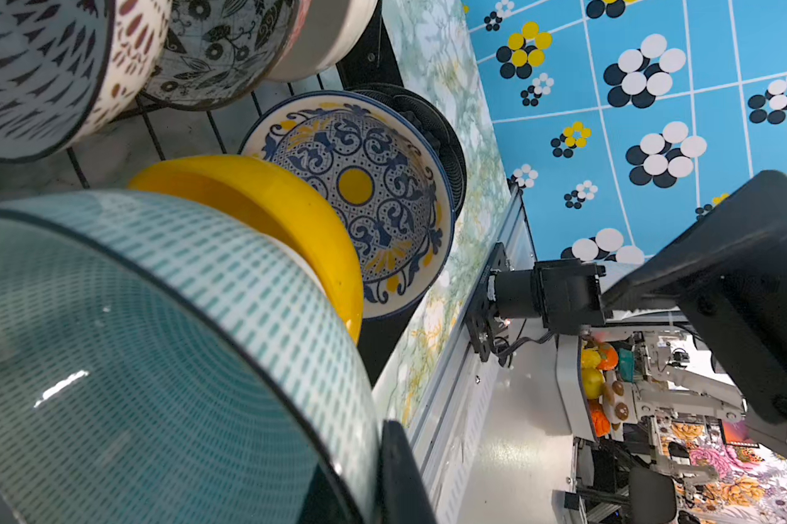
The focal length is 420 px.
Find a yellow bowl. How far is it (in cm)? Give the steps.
Pixel: (244, 186)
Edges: (179, 159), (363, 283)
Size in pixels = √((363 − 179)² + (283 − 159)²) = 222 px
True size ≈ 8.1 cm
Depth = focal length × true size ÷ size in pixels = 420 × 8.1 ÷ 222 = 15.3 cm
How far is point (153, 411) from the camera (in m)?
0.131
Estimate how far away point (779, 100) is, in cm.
61.9
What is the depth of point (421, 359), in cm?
42.9
